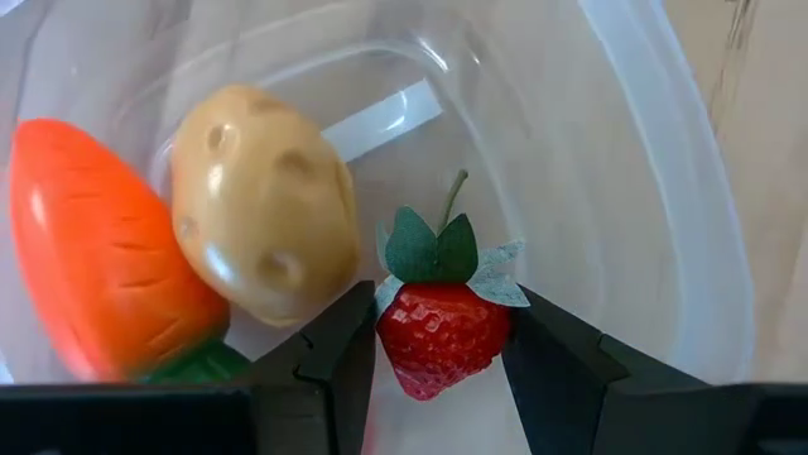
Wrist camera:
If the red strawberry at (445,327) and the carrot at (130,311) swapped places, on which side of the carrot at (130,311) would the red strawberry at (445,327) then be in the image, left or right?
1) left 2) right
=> 1
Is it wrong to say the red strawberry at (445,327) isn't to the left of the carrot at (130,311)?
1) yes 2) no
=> 2
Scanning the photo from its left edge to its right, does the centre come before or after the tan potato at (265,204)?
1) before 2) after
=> 2
